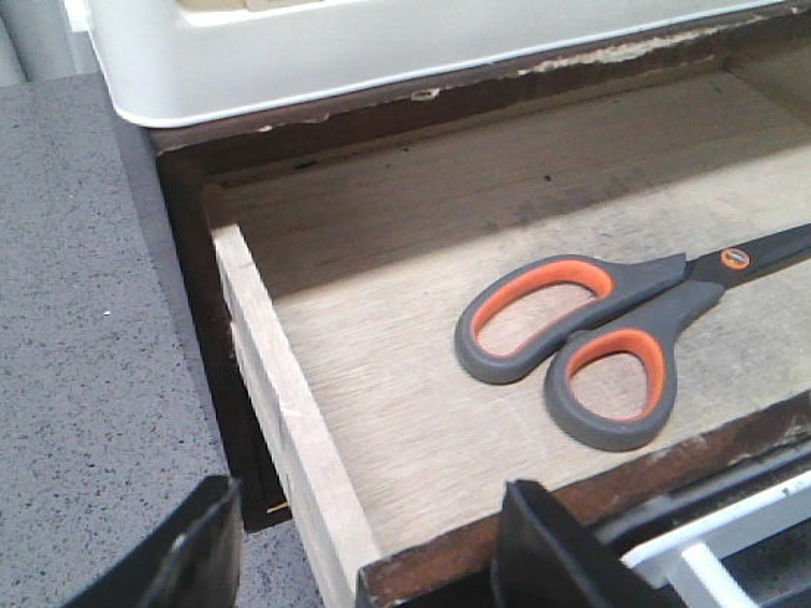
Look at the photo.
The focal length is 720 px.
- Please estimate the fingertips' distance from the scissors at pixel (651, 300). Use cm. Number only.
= 19
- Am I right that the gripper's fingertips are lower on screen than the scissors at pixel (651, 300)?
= yes
